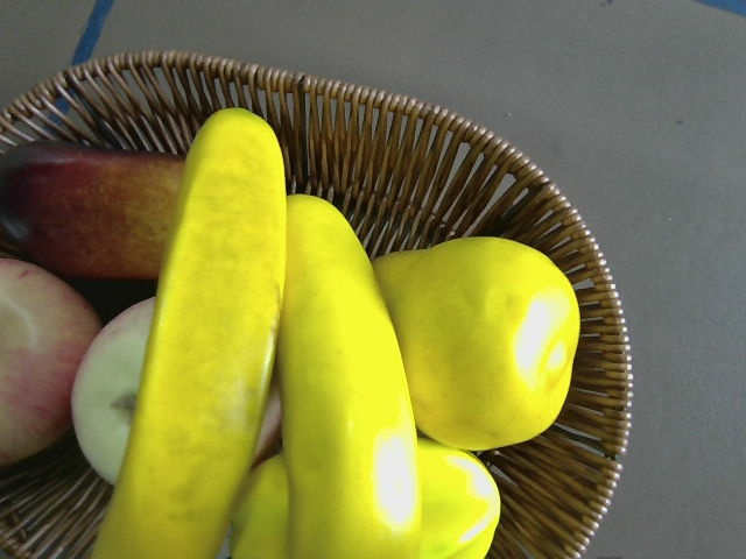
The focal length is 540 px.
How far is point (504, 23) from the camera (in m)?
0.256
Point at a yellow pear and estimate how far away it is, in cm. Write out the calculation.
Position in the image: (485, 313)
Edges: (464, 237), (515, 443)
Apparent size = √((515 - 464)² + (443 - 237)²) = 212 px
Actual size ≈ 7.4 cm
Distance from the camera = focal length · actual size / apparent size = 540 · 7.4 / 212 = 18.8 cm
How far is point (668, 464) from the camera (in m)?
0.236
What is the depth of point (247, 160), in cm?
18.7
